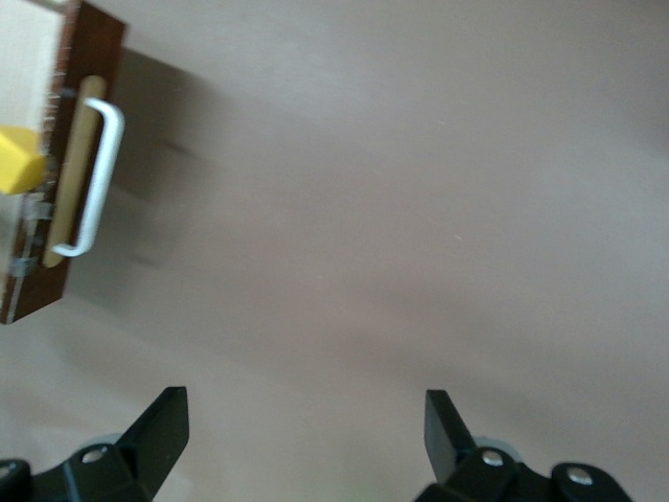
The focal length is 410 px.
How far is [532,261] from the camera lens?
1.684 feet

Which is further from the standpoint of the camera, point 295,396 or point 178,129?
point 295,396

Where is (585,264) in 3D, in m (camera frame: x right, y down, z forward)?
(0.313, 0.014, 0.506)

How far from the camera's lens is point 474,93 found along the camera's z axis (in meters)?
0.479

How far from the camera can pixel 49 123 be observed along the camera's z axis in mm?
358

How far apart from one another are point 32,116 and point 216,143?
195mm

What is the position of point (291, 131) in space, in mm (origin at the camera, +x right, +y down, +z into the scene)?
(-59, -154, 514)

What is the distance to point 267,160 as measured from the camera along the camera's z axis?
0.526 metres

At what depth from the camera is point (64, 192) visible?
40.5cm

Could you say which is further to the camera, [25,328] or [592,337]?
[25,328]

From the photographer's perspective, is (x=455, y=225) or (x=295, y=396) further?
(x=295, y=396)

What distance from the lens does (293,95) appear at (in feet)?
1.655

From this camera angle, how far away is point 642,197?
48.1 cm

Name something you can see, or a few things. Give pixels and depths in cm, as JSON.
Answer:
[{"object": "block", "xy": [19, 173], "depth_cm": 38.8}, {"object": "handle", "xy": [100, 180], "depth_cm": 40.6}]

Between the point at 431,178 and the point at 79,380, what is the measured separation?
618 mm

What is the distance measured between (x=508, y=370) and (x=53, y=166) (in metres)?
0.583

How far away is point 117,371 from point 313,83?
0.519 meters

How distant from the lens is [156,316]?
1.953 feet
